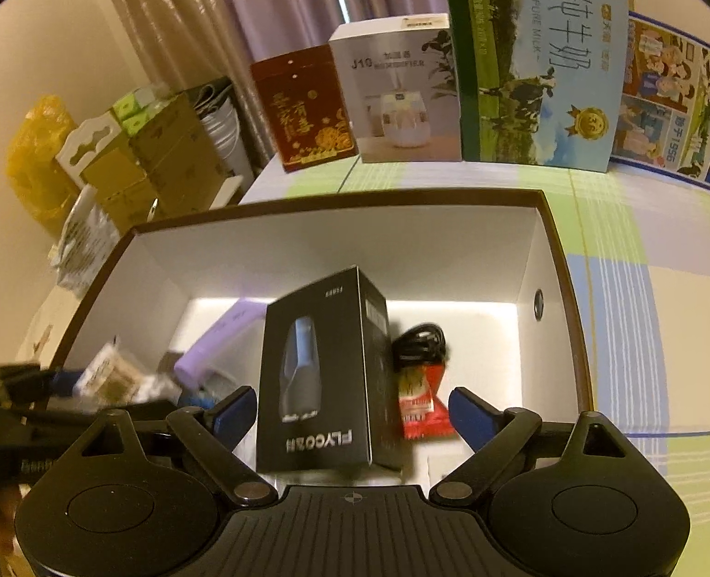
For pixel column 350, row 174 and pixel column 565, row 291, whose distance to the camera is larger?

pixel column 350, row 174

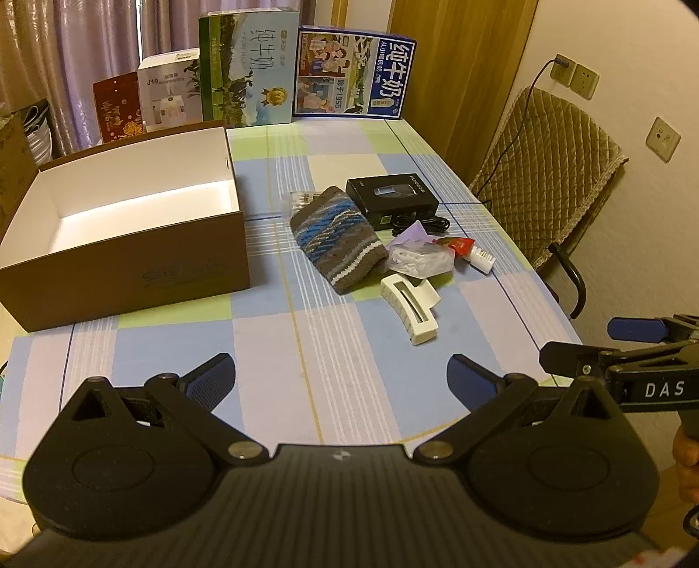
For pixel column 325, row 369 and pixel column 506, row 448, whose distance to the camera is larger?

pixel column 325, row 369

